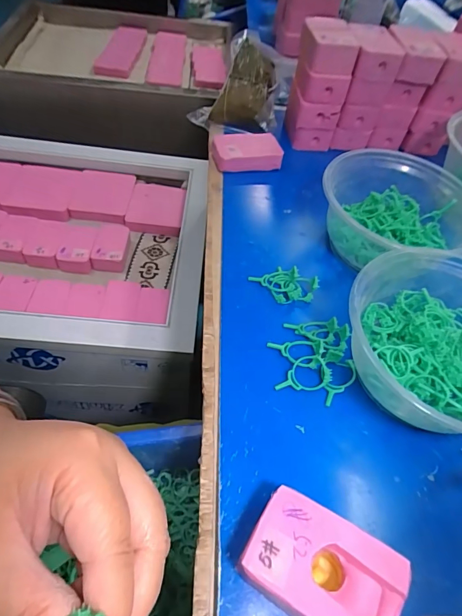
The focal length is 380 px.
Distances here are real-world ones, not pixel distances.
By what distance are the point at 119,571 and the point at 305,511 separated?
0.337 feet

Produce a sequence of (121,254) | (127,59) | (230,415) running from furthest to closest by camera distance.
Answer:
(127,59) > (121,254) > (230,415)

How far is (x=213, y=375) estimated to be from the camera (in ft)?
0.89

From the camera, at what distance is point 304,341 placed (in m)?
0.29

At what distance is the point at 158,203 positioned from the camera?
2.227ft

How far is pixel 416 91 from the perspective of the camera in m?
0.42

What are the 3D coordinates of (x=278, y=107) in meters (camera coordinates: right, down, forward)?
(0.063, -0.266, 0.510)

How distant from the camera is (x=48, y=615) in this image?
123 millimetres

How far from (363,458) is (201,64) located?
0.85 m

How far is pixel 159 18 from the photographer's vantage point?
90.1 cm

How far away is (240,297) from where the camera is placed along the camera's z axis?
1.028 feet

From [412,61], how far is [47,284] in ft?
1.66

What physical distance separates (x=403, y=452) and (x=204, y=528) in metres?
0.14

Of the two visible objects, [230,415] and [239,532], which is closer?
[239,532]

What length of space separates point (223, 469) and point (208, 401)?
46 mm

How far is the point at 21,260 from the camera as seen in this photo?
549 mm

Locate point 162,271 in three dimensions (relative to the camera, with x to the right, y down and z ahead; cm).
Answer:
(-10.5, -5.6, 58.3)

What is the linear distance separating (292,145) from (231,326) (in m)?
0.27

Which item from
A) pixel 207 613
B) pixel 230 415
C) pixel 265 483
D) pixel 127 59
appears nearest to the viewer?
pixel 207 613

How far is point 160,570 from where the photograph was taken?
0.475ft

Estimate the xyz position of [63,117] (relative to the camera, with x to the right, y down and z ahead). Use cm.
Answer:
(-32.4, -36.7, 73.9)

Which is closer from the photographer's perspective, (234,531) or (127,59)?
(234,531)

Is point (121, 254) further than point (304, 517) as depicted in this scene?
Yes
